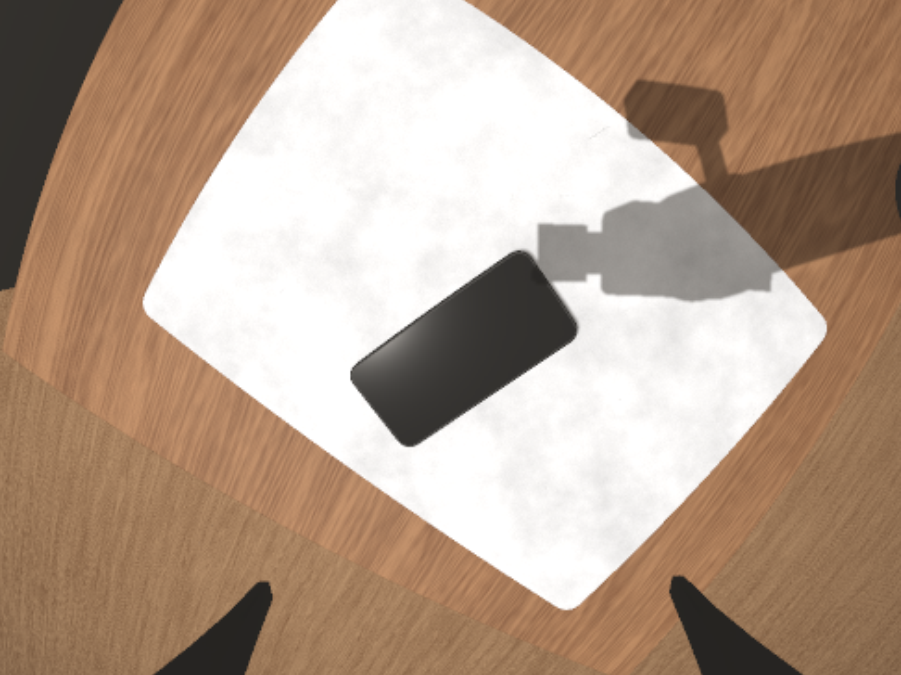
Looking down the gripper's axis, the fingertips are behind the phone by 288 mm.
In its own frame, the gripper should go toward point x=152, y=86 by 240 mm to the left and 200 mm up.
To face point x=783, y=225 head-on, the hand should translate 234 mm to the right and 88 mm up.
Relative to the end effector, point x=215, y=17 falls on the left.
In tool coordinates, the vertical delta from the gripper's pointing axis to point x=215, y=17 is 247 mm up.
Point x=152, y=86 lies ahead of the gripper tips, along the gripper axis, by 306 mm.
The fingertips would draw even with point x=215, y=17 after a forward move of 305 mm.
